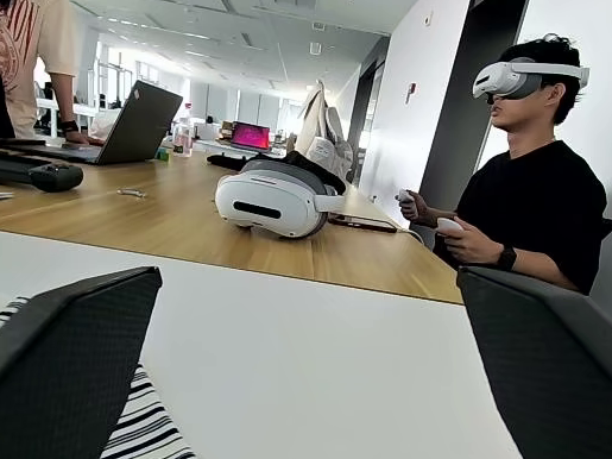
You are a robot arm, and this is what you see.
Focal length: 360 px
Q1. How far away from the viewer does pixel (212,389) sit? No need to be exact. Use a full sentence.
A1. The range from the camera to pixel (212,389) is 0.21m.

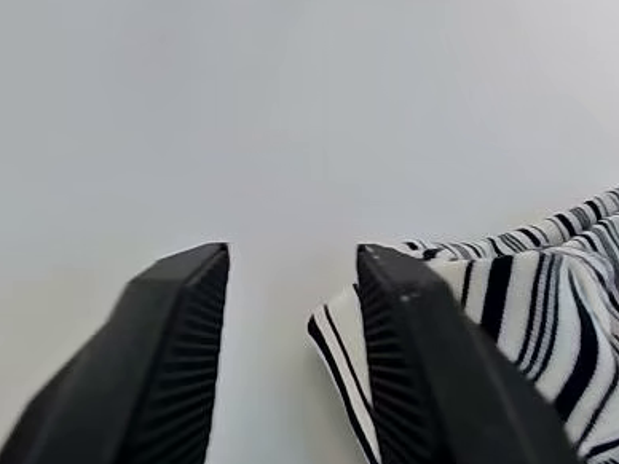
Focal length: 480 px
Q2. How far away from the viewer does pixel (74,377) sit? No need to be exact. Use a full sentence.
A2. The range from the camera to pixel (74,377) is 0.06m.

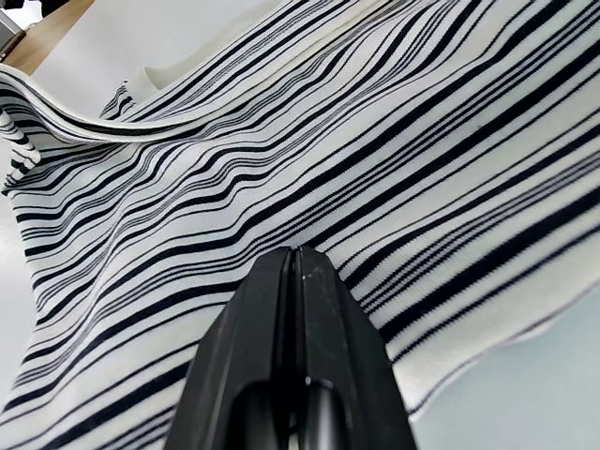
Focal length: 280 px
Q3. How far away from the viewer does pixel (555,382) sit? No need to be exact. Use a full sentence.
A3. The range from the camera to pixel (555,382) is 0.08m.

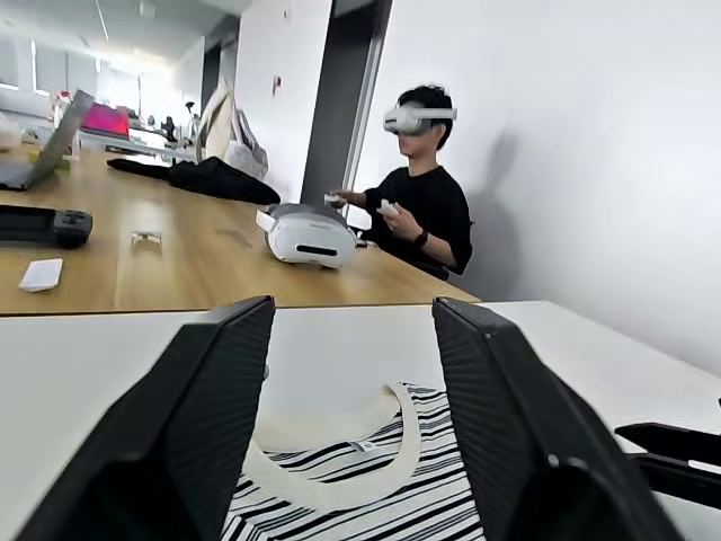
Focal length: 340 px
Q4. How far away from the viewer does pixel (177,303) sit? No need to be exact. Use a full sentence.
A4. The range from the camera to pixel (177,303) is 0.39m.

